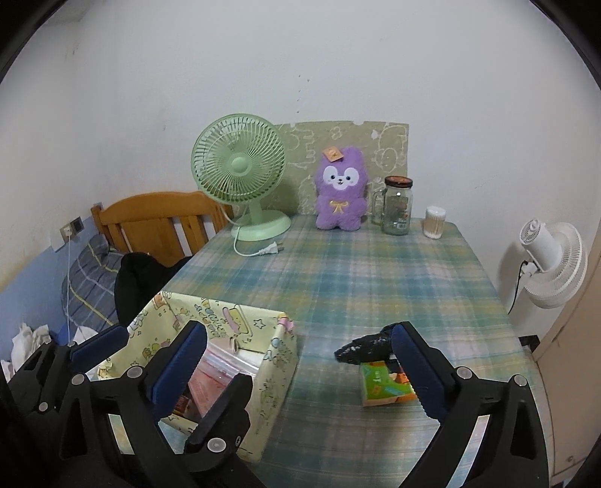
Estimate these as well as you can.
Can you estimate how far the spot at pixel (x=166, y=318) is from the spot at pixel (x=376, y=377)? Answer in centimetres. 29.0 centimetres
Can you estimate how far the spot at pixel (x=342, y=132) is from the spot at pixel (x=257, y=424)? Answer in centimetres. 63.8 centimetres
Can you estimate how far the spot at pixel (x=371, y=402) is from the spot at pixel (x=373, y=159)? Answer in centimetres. 57.4 centimetres
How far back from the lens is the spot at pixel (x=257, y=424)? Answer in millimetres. 159 millimetres
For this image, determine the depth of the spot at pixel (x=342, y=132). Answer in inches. 21.6 inches
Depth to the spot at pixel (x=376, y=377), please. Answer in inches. 9.2 inches
